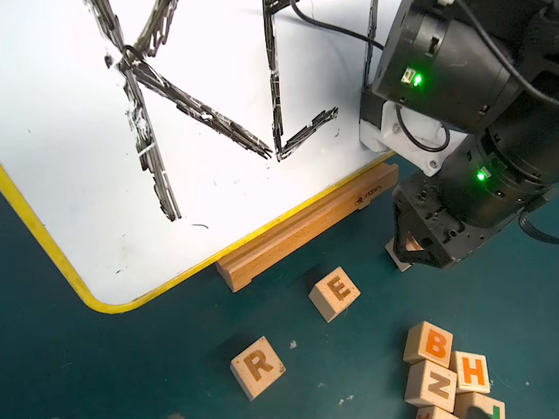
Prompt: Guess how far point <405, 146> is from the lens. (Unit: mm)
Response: 256 mm.

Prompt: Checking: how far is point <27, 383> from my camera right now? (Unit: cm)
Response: 25.8 cm.

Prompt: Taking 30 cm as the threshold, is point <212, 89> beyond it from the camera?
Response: No.

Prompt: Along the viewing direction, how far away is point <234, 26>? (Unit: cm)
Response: 19.5 cm.

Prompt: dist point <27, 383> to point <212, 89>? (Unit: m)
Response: 0.226 m.

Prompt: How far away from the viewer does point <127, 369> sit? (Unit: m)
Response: 0.267 m.

